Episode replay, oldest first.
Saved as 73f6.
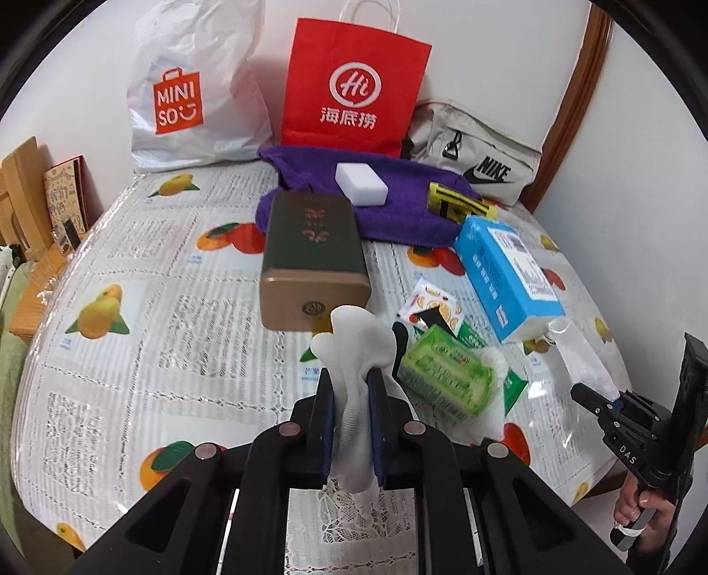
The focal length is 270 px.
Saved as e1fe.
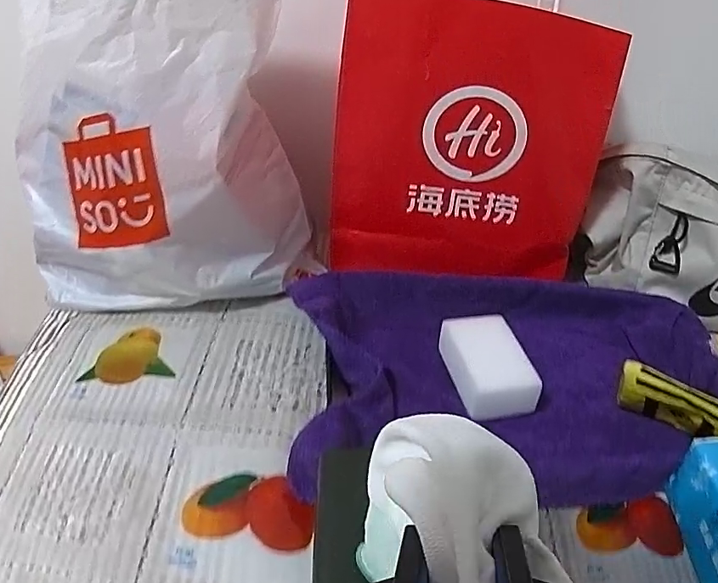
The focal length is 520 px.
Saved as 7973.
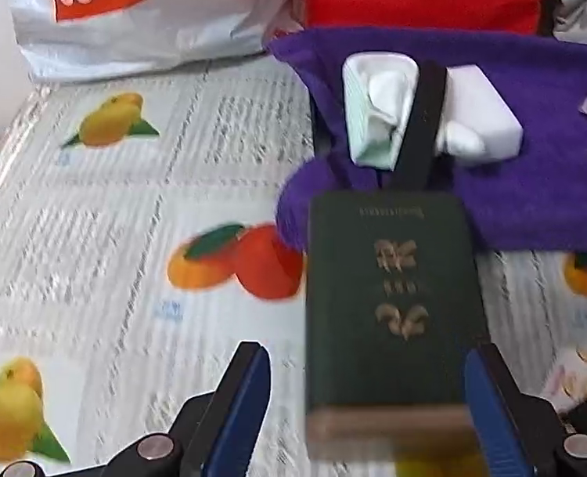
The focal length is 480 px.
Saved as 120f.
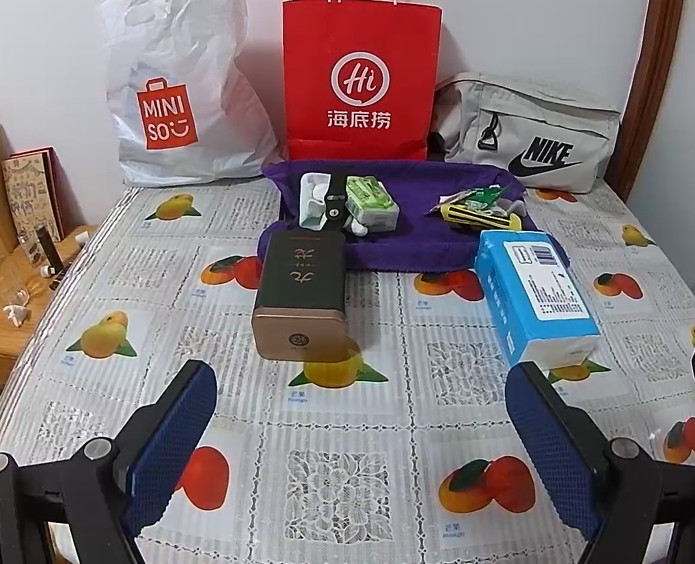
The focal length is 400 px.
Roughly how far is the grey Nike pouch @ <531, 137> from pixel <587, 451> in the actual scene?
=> about 618 mm
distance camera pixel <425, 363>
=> about 373 mm
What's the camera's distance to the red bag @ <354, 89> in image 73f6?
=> about 345 mm
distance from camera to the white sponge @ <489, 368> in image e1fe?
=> about 348 mm
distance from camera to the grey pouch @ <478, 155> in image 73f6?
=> about 443 mm
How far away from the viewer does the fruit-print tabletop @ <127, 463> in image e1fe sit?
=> about 309 mm
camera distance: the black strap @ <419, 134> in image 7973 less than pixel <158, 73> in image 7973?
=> yes
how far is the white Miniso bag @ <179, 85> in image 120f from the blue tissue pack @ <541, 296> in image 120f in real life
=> about 500 mm
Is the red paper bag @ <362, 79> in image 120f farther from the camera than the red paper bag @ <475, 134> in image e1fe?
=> yes
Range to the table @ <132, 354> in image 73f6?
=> about 171 mm
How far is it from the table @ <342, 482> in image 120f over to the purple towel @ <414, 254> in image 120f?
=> about 257 mm
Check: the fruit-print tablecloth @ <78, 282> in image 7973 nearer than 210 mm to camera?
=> no
